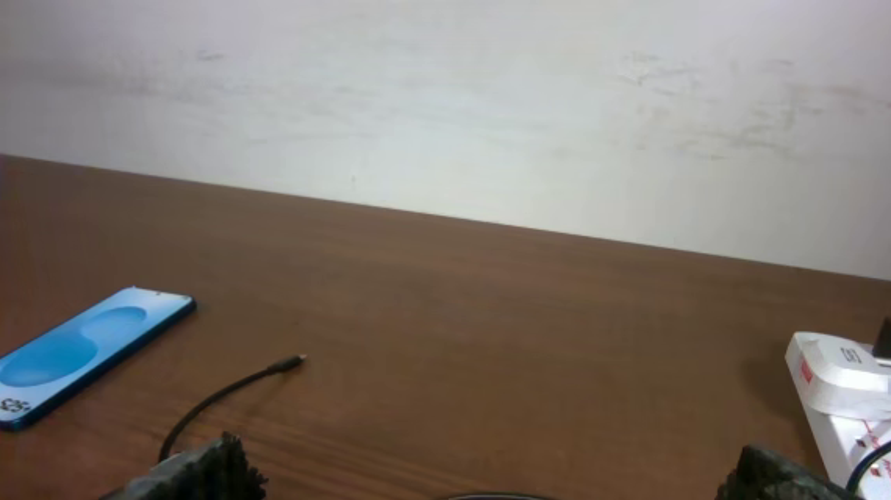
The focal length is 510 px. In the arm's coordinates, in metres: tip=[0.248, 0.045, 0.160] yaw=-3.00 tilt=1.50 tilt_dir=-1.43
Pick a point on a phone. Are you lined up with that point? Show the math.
Phone: pixel (46, 372)
Spot straight below the gripper: below the picture
Gap right in the picture ≈ -0.309 m
Gap up in the picture ≈ 0.210 m
Picture right, in the arm's axes = (cos(yaw), sin(yaw)) = (cos(-3.00), sin(-3.00)) = (-0.990, -0.141)
Picture up, in the arm's axes = (-sin(yaw), cos(yaw)) = (0.141, -0.990)
Move = gap right * picture right + gap up * picture up = -0.309 * (-0.990, -0.141) + 0.210 * (0.141, -0.990) = (0.336, -0.164) m
Target = tip + move = (0.248, 0.045) + (0.336, -0.164) = (0.584, -0.119) m
Length of the move = sqrt(0.336^2 + (-0.164)^2) = 0.374 m
Lined up (within 0.02 m)? 0.374 >= 0.02, so no
